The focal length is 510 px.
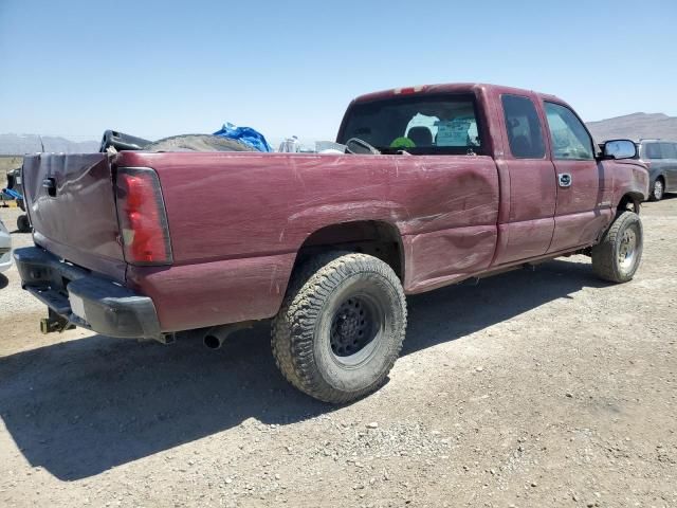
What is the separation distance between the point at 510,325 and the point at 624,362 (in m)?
0.97

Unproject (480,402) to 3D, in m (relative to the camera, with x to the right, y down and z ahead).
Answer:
(0.85, 0.89, 3.04)

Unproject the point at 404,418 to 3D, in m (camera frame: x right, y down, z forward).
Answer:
(0.37, 0.92, 2.87)

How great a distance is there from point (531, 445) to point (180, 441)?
1.81 metres

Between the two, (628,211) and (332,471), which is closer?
(332,471)

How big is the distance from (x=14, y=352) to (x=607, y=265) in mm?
5640

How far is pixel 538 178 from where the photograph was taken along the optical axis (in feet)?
13.7

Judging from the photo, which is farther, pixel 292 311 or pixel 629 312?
pixel 629 312

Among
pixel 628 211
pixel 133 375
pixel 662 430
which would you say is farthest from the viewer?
pixel 628 211

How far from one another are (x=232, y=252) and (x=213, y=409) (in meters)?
1.11

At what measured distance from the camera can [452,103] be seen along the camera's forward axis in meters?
4.12

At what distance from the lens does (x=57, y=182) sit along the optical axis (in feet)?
9.01

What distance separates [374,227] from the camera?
3.25 meters

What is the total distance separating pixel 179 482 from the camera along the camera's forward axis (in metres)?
2.34

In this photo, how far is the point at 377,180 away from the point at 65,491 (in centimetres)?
218

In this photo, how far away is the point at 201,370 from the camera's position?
3.49m

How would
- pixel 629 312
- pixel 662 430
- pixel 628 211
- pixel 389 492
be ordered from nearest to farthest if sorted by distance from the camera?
pixel 389 492
pixel 662 430
pixel 629 312
pixel 628 211

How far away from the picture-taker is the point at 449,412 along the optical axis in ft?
9.59

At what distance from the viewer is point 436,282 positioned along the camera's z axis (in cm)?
352

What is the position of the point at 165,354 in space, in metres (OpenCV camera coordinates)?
(-1.28, 0.74, 3.76)

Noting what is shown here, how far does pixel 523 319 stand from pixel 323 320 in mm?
2470

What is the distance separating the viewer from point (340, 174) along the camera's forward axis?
9.10 ft

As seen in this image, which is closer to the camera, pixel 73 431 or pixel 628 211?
pixel 73 431
